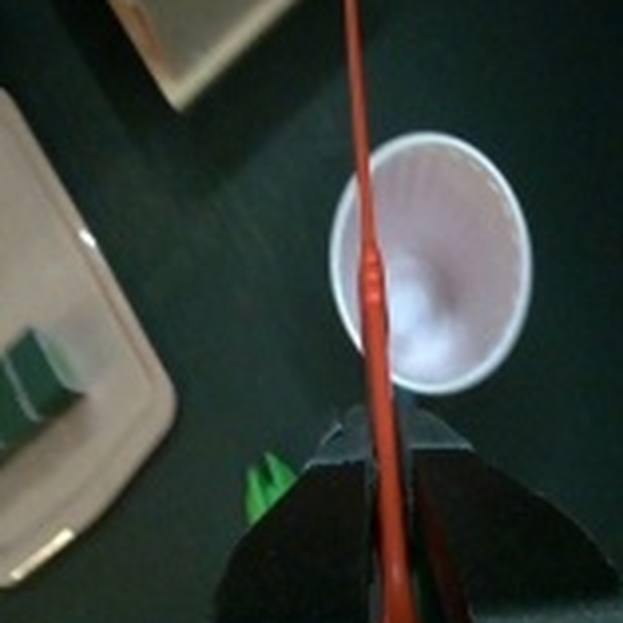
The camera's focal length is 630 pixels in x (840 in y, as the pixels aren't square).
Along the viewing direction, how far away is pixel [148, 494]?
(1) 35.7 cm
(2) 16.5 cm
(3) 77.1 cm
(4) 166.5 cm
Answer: 1
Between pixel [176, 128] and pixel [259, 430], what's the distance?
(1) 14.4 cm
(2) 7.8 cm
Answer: 1
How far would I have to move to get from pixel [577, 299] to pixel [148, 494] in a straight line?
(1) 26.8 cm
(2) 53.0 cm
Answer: 1
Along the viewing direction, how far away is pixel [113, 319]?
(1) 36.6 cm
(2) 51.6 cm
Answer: 1
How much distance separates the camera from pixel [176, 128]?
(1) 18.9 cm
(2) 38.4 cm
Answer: 2
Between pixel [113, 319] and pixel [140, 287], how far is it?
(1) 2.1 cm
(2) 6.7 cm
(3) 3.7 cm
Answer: 1
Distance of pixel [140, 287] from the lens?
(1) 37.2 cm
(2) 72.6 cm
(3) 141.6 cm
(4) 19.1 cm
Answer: 1
